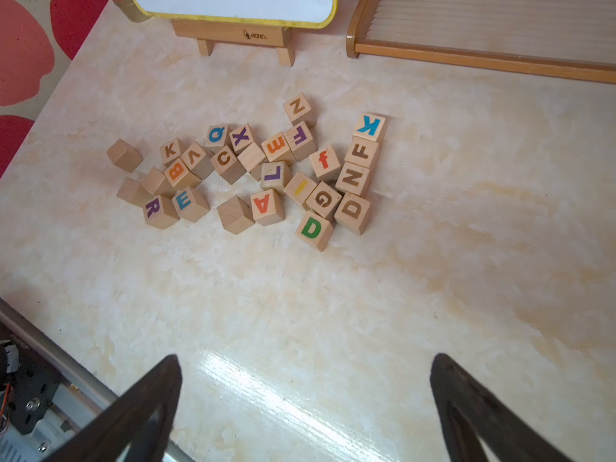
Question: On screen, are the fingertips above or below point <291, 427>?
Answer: Above.

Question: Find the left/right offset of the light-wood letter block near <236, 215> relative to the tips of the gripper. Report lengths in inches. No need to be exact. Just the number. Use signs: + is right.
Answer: -3

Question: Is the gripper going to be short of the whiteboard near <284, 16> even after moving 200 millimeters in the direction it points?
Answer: Yes.

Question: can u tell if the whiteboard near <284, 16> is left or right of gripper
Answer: left

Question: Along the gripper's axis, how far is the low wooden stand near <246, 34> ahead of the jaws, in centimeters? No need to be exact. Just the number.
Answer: 36

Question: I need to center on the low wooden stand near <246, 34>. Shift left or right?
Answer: left

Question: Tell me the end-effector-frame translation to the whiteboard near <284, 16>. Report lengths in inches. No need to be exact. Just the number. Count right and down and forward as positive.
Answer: (-1, -6, 13)

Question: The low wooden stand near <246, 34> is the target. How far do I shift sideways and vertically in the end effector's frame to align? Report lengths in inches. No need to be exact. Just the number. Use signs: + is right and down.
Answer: (-3, -6)

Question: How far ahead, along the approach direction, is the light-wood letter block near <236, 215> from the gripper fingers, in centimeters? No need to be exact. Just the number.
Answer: 22

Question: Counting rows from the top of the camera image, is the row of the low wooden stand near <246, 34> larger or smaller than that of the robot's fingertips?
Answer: Smaller.

